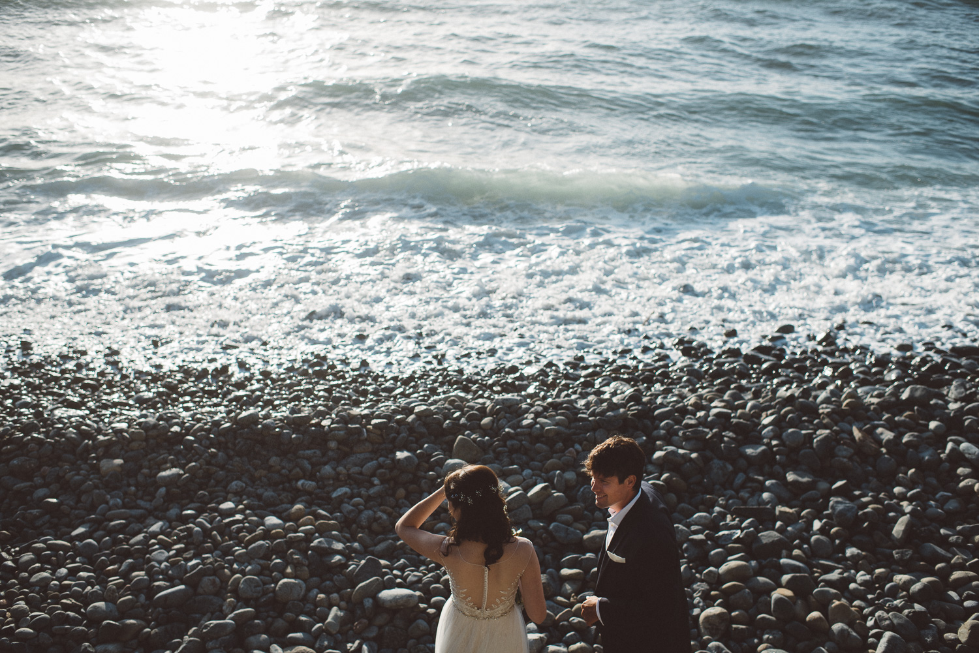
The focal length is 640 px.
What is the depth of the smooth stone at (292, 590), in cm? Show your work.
Opposite edges: (275, 590), (305, 590)
True size ≈ 22.5 cm
Apparent size = 305 - 275 = 30 px
Depth = focal length · true size / apparent size = 640 · 22.5 / 30 = 480.0 cm
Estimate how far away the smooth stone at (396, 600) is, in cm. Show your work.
Opposite edges: (376, 600), (417, 596)
True size ≈ 29.7 cm
Apparent size = √((417 - 376)² + (600 - 596)²) = 41 px
Depth = focal length · true size / apparent size = 640 · 29.7 / 41 = 463.6 cm
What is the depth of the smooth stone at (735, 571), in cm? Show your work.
Opposite edges: (718, 572), (752, 570)
True size ≈ 25.2 cm
Apparent size = √((752 - 718)² + (572 - 570)²) = 34 px
Depth = focal length · true size / apparent size = 640 · 25.2 / 34 = 474.4 cm
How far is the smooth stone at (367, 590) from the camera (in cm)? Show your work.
Opposite edges: (351, 597), (383, 582)
True size ≈ 26.7 cm
Apparent size = √((383 - 351)² + (597 - 582)²) = 35 px
Depth = focal length · true size / apparent size = 640 · 26.7 / 35 = 488.2 cm
